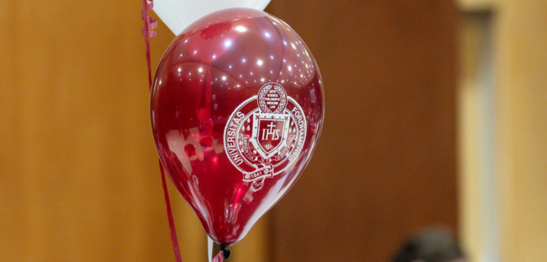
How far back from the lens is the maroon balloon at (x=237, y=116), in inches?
38.8 inches
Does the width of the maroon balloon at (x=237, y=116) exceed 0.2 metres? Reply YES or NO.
YES
